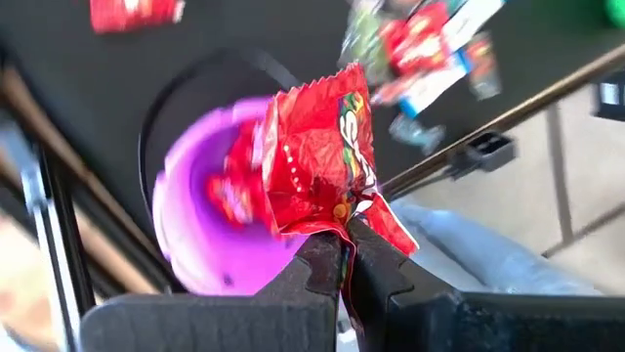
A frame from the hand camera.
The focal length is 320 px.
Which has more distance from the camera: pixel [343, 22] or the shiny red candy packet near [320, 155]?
Pixel [343, 22] is further away.
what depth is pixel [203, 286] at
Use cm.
Around 26.4 centimeters.
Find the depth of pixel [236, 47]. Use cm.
It's about 31.4 centimeters away.
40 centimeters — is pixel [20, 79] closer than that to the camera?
Yep.
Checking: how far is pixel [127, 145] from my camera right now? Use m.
Pixel [127, 145] sits about 0.322 meters away.
